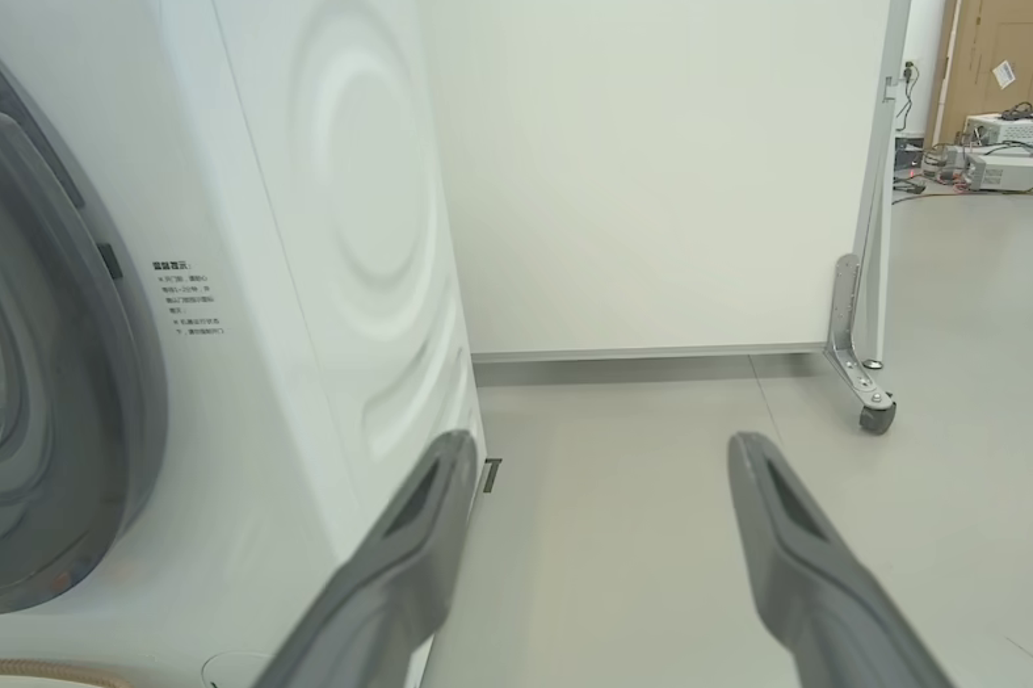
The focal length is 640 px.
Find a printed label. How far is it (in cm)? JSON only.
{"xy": [184, 282], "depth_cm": 35.4}
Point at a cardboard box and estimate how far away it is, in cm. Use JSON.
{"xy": [1006, 9], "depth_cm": 237.6}
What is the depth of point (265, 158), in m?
0.375
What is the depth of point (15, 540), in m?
0.413
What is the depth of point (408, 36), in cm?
63.7
